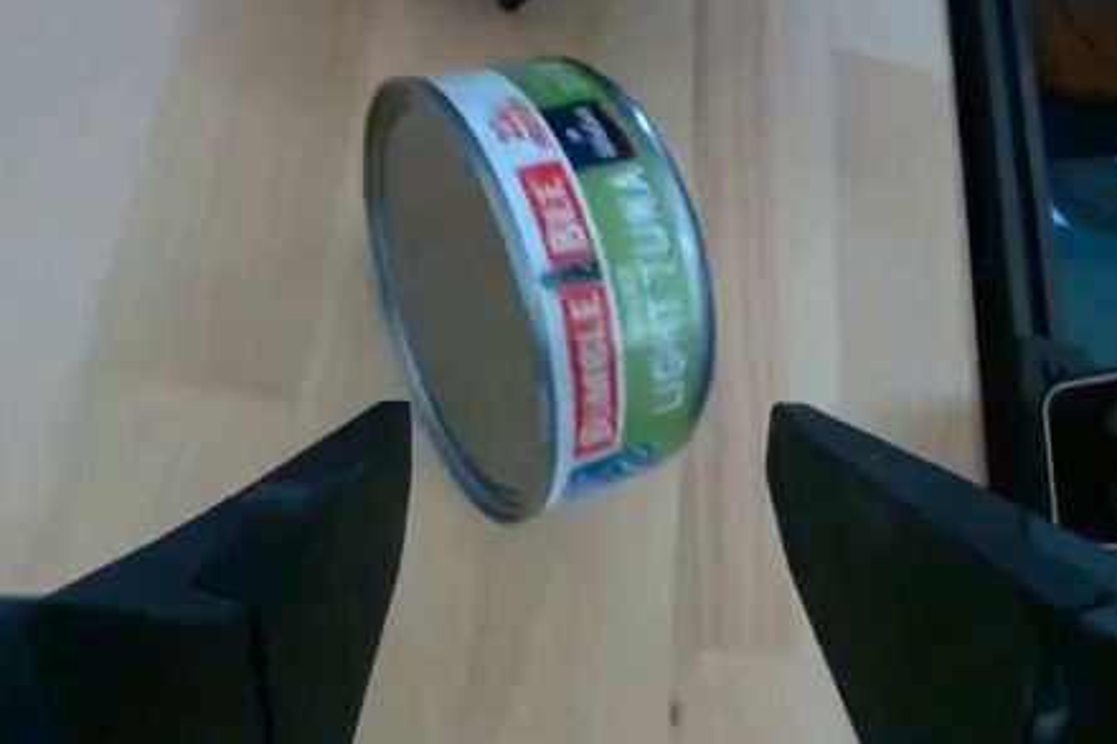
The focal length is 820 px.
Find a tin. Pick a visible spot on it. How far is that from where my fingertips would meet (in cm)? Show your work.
Where the fingertips would meet: pixel (568, 441), depth: about 11.0 cm
Tin: pixel (531, 227), depth: about 12.3 cm
Ahead = object depth - fingertip depth = 12.3 - 11.0 = 1.3 cm
Right of the fingertips: about -0.4 cm
Down from the fingertips: about -3.0 cm
Distance = sqrt(ahead^2 + right^2 + down^2) = sqrt(1.3^2 + (-0.4)^2 + (-3.0)^2) = 3.3 cm
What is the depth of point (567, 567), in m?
0.186
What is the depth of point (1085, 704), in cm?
5.7
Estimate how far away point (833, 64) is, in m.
0.255
